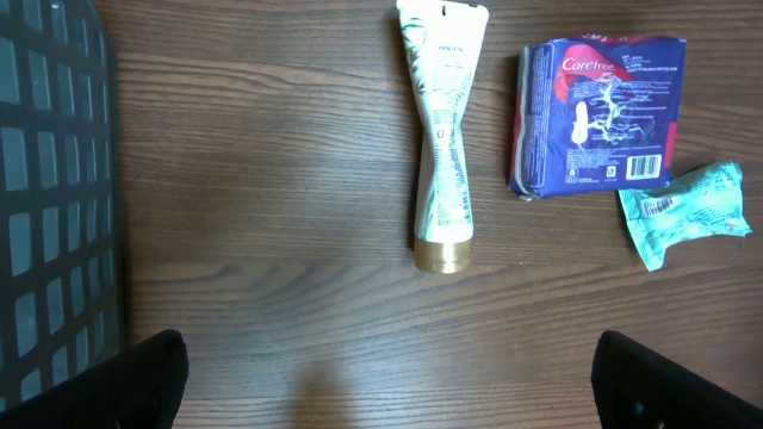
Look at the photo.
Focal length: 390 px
The pale green pouch at pixel (684, 212) left of the gripper? (Y/N)
N
Relative to the claw's center line in the wrist camera, how far up or down is the white Pantene tube at pixel (441, 24)?
Up 7.4 cm
Tell me whether the white Pantene tube at pixel (441, 24) is left or right of the end effector.
Right
Approach-axis distance from fingertips to the pale green pouch at pixel (684, 212), please.
25.2 cm
The white Pantene tube at pixel (441, 24): how far in front of the fingers, along the direction the hand points?
24.9 cm
